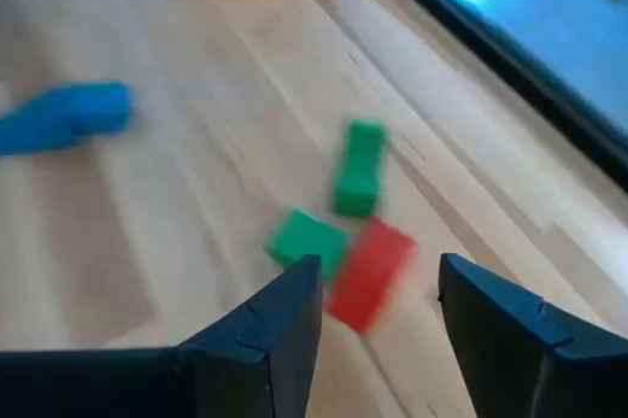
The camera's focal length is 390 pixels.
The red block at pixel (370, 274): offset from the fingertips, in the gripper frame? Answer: right 0.2 centimetres, then down 5.8 centimetres, then forward 9.5 centimetres
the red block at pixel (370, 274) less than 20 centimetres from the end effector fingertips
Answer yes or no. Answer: yes
